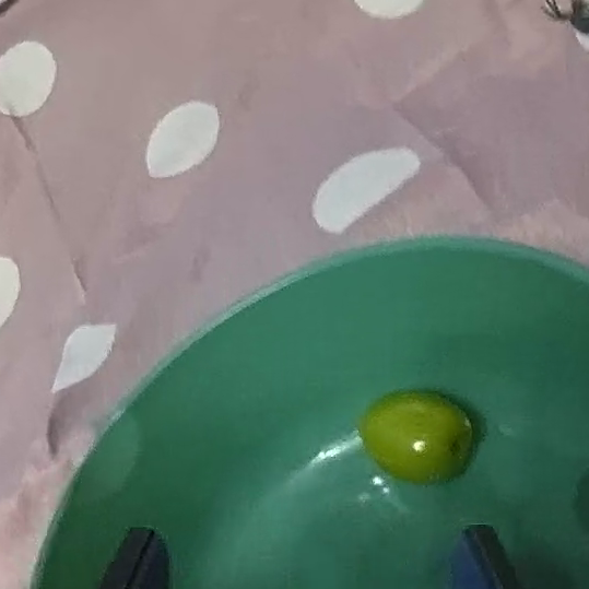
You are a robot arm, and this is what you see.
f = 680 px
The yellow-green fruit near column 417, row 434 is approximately 4 cm in width.
